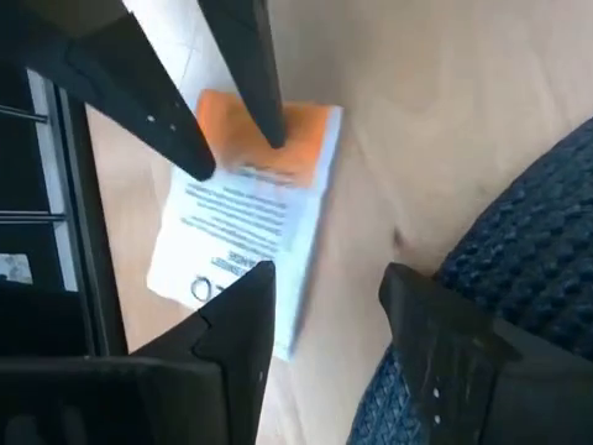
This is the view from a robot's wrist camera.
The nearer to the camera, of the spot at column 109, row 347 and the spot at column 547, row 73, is the spot at column 547, row 73.
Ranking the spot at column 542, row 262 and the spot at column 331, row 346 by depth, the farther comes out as the spot at column 331, row 346.
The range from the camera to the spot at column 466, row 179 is 0.100 meters.
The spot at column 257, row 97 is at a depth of 0.111 meters.
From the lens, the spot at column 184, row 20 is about 0.161 meters away.
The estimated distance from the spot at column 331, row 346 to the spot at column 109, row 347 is 0.119 meters.
